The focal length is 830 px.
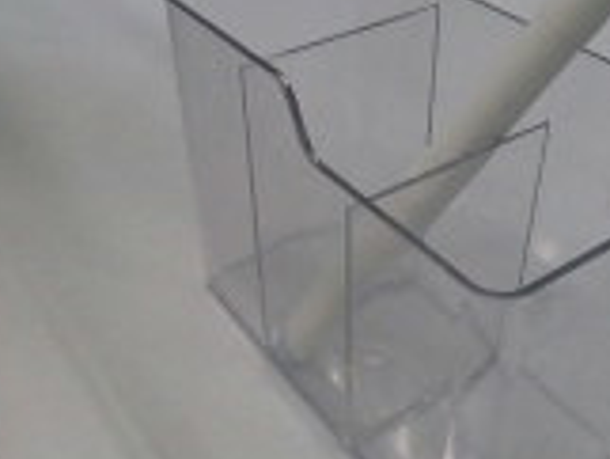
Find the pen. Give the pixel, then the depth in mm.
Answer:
[490,130], 206 mm

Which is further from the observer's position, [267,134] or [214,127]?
[214,127]

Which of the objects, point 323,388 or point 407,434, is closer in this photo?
point 407,434

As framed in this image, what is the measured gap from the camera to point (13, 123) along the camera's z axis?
0.359m

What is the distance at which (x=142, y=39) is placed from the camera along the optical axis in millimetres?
425

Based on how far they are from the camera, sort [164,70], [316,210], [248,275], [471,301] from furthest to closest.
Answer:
[164,70], [248,275], [316,210], [471,301]

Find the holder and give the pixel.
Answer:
[441, 240]

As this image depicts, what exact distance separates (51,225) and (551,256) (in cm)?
18.1

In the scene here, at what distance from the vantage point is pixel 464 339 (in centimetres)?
15.0

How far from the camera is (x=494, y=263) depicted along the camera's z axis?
0.211 metres

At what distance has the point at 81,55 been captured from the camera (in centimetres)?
41.2

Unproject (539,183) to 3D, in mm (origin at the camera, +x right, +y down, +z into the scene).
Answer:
(57, -11, 202)

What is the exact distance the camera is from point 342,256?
17.8 centimetres

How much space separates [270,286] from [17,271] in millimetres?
107

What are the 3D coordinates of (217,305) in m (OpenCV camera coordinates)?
(-0.028, 0.024, 0.266)

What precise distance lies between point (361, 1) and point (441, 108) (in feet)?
0.129

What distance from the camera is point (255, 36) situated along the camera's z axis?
23.1cm

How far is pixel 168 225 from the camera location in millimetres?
300

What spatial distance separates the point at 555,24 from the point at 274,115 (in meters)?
0.066
